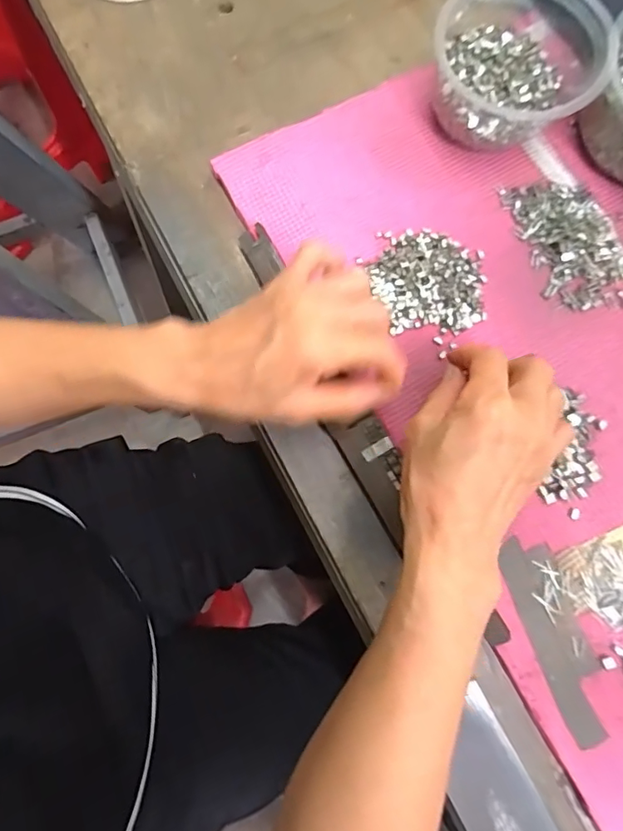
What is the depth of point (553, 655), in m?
0.305
